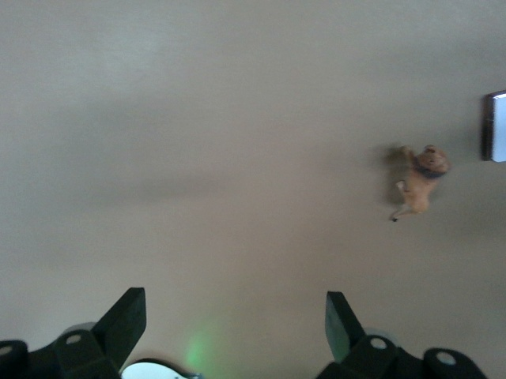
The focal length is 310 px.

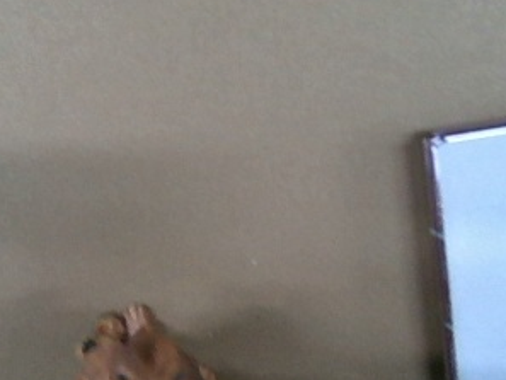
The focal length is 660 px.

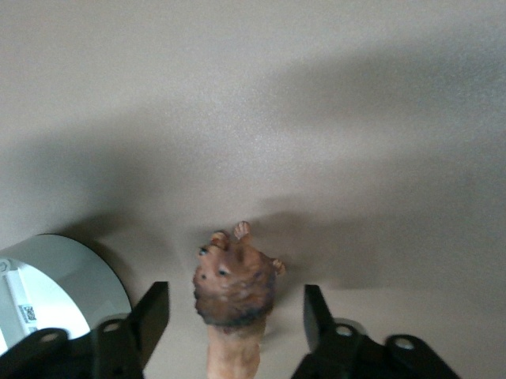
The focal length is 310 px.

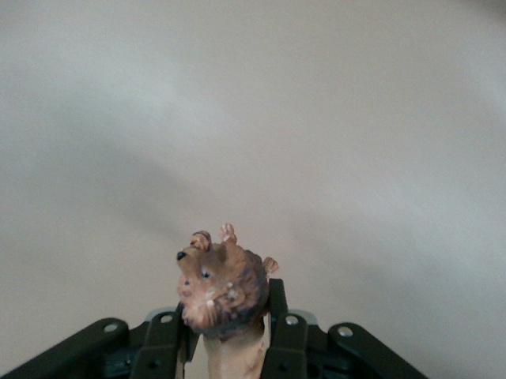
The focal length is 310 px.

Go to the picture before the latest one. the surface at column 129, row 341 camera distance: 10.4cm
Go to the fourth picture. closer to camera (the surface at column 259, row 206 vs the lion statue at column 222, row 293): the lion statue at column 222, row 293
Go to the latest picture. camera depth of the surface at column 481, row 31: 33.4cm
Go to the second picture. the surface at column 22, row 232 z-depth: 20.9cm
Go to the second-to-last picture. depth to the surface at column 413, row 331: 17.2cm
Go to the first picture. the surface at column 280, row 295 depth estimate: 52.7cm
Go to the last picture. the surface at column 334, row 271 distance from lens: 36.7cm
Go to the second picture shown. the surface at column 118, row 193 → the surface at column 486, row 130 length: 10.8cm
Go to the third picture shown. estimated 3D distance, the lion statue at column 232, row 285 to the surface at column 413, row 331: 12.3cm
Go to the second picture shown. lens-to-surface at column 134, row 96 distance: 20.1cm
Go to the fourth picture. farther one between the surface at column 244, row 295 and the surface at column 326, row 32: the surface at column 326, row 32
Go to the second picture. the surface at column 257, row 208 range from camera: 20.6cm
